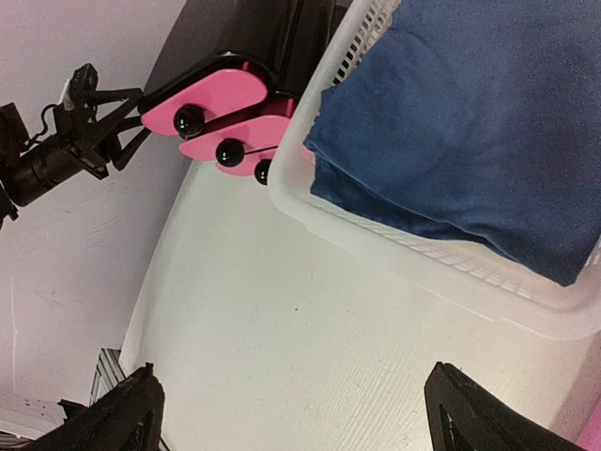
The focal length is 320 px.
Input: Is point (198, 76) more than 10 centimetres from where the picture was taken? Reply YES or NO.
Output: YES
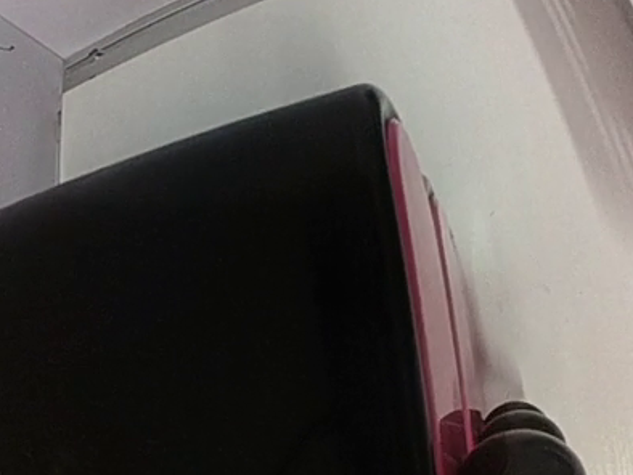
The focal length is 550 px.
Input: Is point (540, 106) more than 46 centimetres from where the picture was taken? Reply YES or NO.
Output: NO
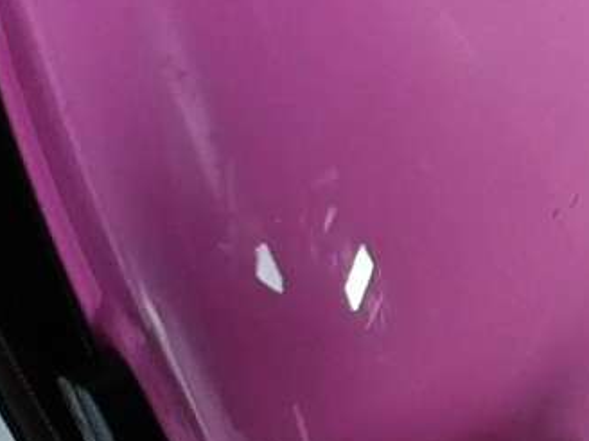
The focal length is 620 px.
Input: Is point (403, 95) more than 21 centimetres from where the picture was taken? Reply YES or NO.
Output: NO
